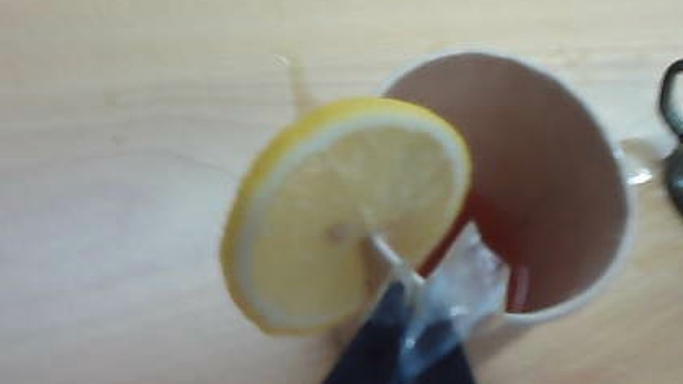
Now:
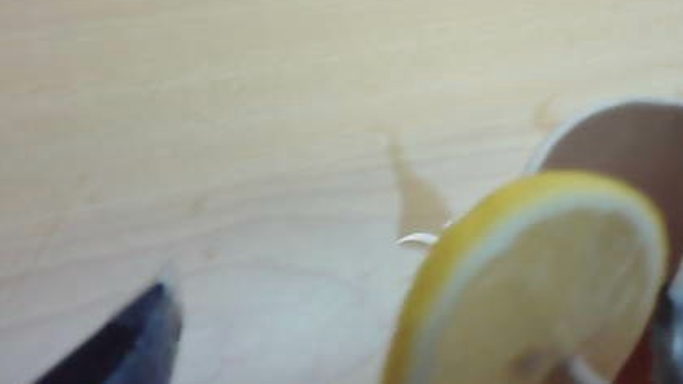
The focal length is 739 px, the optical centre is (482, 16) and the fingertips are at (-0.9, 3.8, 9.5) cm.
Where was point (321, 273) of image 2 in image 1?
[217, 168]
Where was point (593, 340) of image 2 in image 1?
[397, 223]
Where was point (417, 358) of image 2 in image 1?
[248, 219]
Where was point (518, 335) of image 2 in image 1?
[331, 212]
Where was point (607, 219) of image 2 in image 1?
[415, 136]
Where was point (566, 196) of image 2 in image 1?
[382, 115]
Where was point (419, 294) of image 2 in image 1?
[255, 174]
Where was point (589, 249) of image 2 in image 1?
[396, 156]
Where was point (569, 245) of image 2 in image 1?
[380, 152]
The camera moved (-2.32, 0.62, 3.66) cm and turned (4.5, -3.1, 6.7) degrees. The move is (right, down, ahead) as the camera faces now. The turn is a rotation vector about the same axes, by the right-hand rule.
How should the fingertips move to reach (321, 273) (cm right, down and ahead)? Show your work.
Match in image 1: (217, 168)
Lens distortion: small
With the camera's turn undone = (217, 168) rotated by (-4.5, 3.1, -6.7) degrees = (279, 254)
Shift in x = 279 - 321 = -42 px
Pixels from centre = 279 - 482 = -203 px
Depth = (focal length × move right - pixels from centre × move ahead) / shift = (739 × (-2.32) - (-203) × 3.66) / (-42) = (-1714.48 - (-742.98)) / (-42) = -971.5 / (-42) = 23.1 cm
Right of the camera = (x - centre x) × depth / focal length = (321 - 482) × 23.1 / 739 = -5.0 cm
Down from the camera = (y - centre y) × depth / focal length = (273 - 16) × 23.1 / 739 = 8.0 cm
Offset = (right, down, depth) - fingertips = (-5.0, 8.0, 23.1) - (-0.9, 3.8, 9.5) = (-4.1, 4.2, 13.6) cm
Between the fingers? no
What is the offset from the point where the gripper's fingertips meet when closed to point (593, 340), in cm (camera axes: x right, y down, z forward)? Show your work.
Match in image 1: (397, 223)
Lens distortion: small
With the camera's turn undone = (397, 223) rotated by (-4.5, 3.1, -6.7) degrees = (464, 293)
Shift in x = 464 - 593 = -129 px
Pixels from centre = 464 - 482 = -18 px
Depth = (focal length × move right - pixels from centre × move ahead) / shift = (739 × (-2.32) - (-18) × 3.66) / (-129) = (-1714.48 - (-65.88)) / (-129) = -1648.6 / (-129) = 12.8 cm
Right of the camera = (x - centre x) × depth / focal length = (593 - 482) × 12.8 / 739 = 1.9 cm
Down from the camera = (y - centre y) × depth / focal length = (340 - 16) × 12.8 / 739 = 5.6 cm
Offset = (right, down, depth) - fingertips = (1.9, 5.6, 12.8) - (-0.9, 3.8, 9.5) = (2.8, 1.8, 3.3) cm
Between the fingers? no
